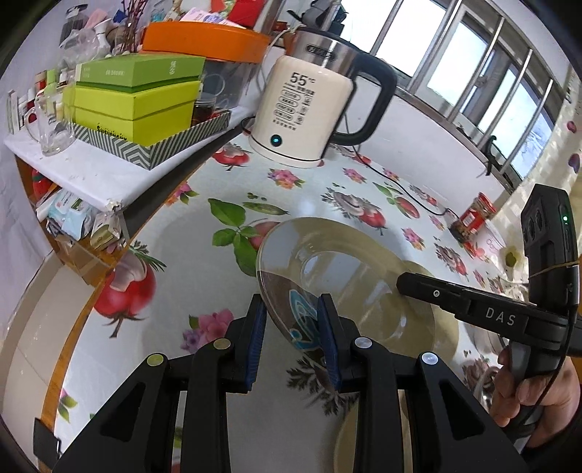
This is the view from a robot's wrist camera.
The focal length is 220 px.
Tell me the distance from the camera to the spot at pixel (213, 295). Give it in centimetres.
17.9 centimetres
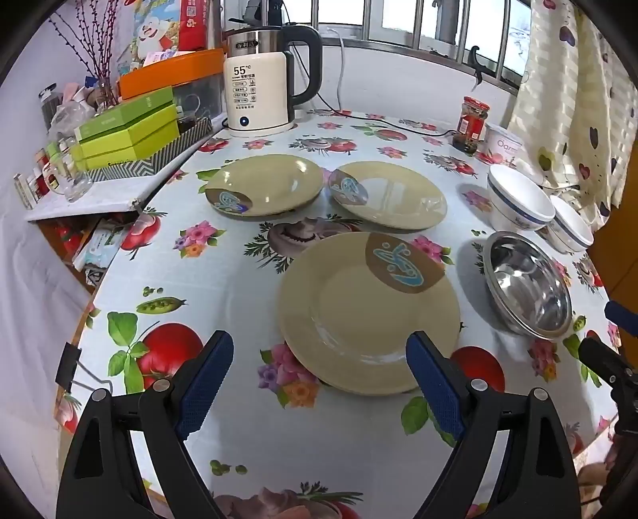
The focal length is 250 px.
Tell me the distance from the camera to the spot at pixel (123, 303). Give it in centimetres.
18.9 centimetres
